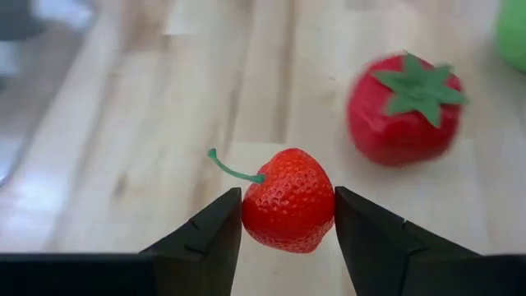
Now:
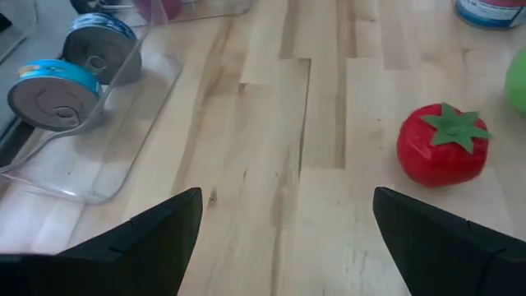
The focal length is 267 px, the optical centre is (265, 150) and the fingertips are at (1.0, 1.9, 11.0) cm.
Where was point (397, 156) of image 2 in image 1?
[347, 127]
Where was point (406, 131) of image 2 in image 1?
[356, 94]
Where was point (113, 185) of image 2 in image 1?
[3, 170]
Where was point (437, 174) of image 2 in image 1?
[393, 151]
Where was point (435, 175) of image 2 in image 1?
[391, 152]
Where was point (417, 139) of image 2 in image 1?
[369, 106]
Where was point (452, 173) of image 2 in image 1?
[412, 150]
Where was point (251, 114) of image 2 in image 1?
[174, 75]
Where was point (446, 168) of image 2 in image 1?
[404, 145]
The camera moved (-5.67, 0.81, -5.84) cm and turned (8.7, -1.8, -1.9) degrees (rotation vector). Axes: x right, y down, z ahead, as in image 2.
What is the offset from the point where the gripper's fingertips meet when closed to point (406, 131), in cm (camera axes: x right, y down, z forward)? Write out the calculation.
Same point in image 1: (356, 94)
Lens distortion: small
Corrected for the turn = (356, 94) rotated by (-8.7, 1.8, 1.9) degrees = (365, 138)
Parallax in x = 365 - 406 = -41 px
Pixels from centre = 365 - 265 = 100 px
Depth = (focal length * move right - pixels from centre * move ahead) / parallax = (267 * (-5.67) - 100 * (-5.84)) / (-41) = (-1513.89 - (-584)) / (-41) = -929.89 / (-41) = 22.7 cm
Right of the camera = (x - centre x) * depth / focal length = (406 - 265) * 22.7 / 267 = 12.0 cm
Down from the camera = (y - centre y) * depth / focal length = (131 - 150) * 22.7 / 267 = -1.6 cm
From the fingertips = (right, down, depth) - fingertips = (12.0, -1.6, 22.7) - (1.0, 1.9, 11.0) = (11.0, -3.5, 11.7) cm
Between the fingers? no
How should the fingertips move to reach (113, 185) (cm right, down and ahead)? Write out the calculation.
Same point in image 1: (3, 170)
Lens distortion: small
Corrected for the turn = (3, 170) rotated by (-8.7, 1.8, 1.9) degrees = (13, 202)
Parallax in x = 13 - 113 = -100 px
Pixels from centre = 13 - 265 = -252 px
Depth = (focal length * move right - pixels from centre * move ahead) / parallax = (267 * (-5.67) - (-252) * (-5.84)) / (-100) = (-1513.89 - 1471.68) / (-100) = -2985.57 / (-100) = 29.9 cm
Right of the camera = (x - centre x) * depth / focal length = (113 - 265) * 29.9 / 267 = -17.0 cm
Down from the camera = (y - centre y) * depth / focal length = (185 - 150) * 29.9 / 267 = 3.9 cm
From the fingertips = (right, down, depth) - fingertips = (-17.0, 3.9, 29.9) - (1.0, 1.9, 11.0) = (-18.0, 2.0, 18.9) cm
Between the fingers? no
